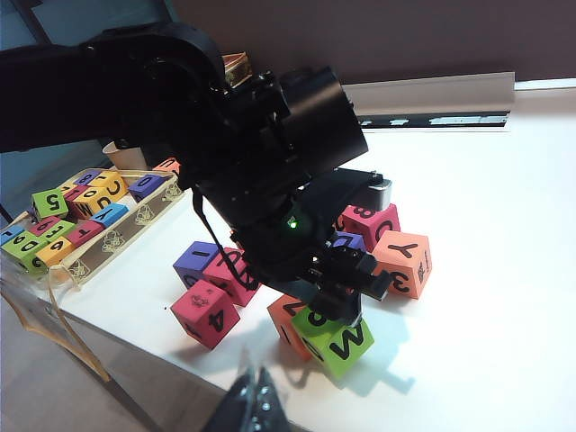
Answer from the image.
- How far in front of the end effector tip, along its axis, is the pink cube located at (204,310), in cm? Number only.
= 27.3
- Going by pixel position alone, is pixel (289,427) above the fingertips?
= no
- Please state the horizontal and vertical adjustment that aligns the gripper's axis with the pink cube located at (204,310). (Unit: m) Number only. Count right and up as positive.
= (-0.096, -0.252)
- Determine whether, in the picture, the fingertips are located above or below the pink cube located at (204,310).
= below
